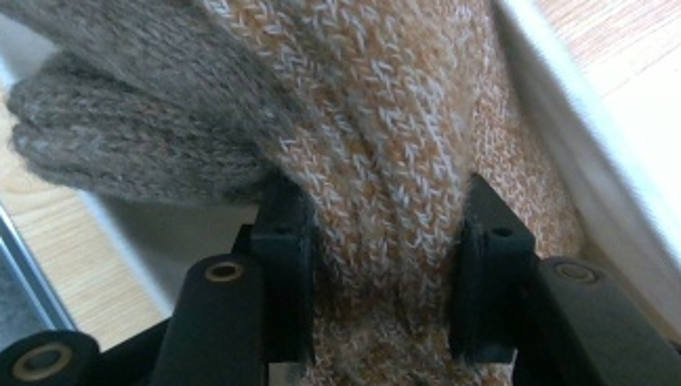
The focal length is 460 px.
For this image, determine the depth of the knit cloth at [379, 143]. -> 78 millimeters
Distance from camera: which is greater, pixel [652, 55] or pixel [429, 177]? -> pixel [652, 55]
Could you work out the distance between pixel [171, 66] and the knit cloth at [379, 143]? -> 41 millimeters
Looking at this photo, what's the depth of pixel [322, 248]? -> 86 millimeters
How far does pixel [652, 55] sit from pixel [116, 101]? -> 191 millimeters
